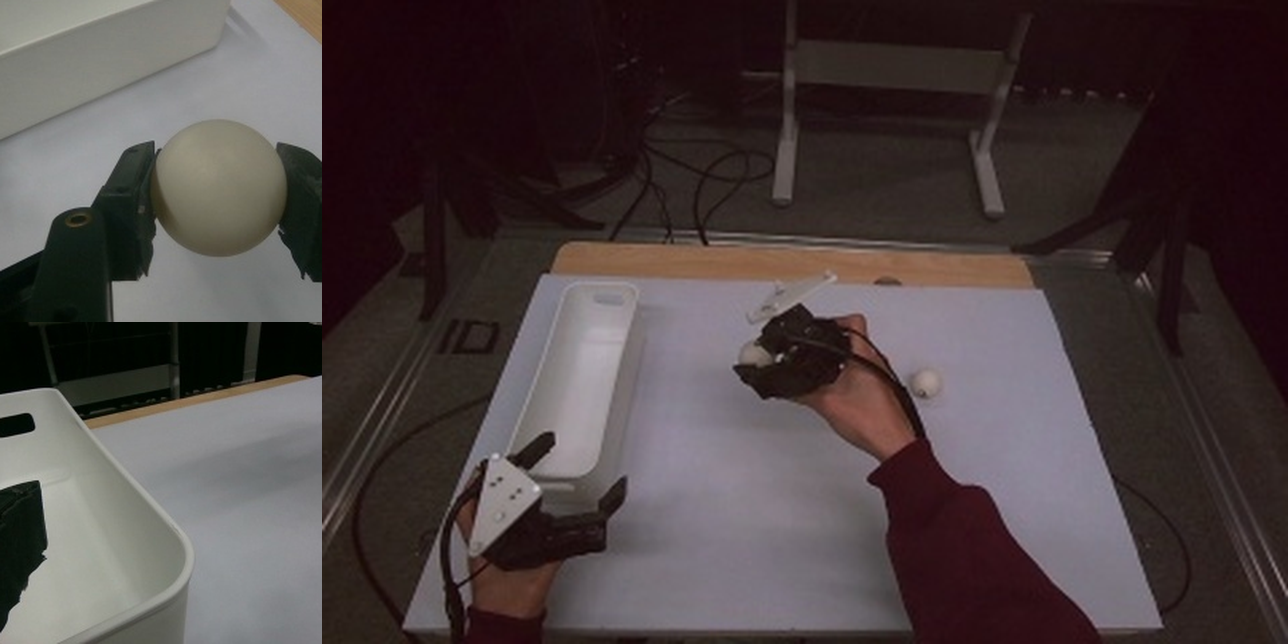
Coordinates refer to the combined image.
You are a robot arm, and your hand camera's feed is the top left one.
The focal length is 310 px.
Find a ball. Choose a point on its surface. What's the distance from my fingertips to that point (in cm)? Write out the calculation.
Where the fingertips would meet: pixel (208, 169), depth ≈ 11.2 cm
Ball: pixel (217, 187), depth ≈ 8.1 cm
Ahead = object depth - fingertip depth = 8.1 - 11.2 = -3.1 cm
Right of the fingertips ≈ 0.0 cm
Down from the fingertips ≈ 0.3 cm
Total distance = √(ahead² + right² + down²) = √((-3.1)² + 0.0² + 0.3²) = 3.1 cm
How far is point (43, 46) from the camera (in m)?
0.22
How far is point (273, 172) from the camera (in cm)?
8.6
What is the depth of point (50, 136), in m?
0.28
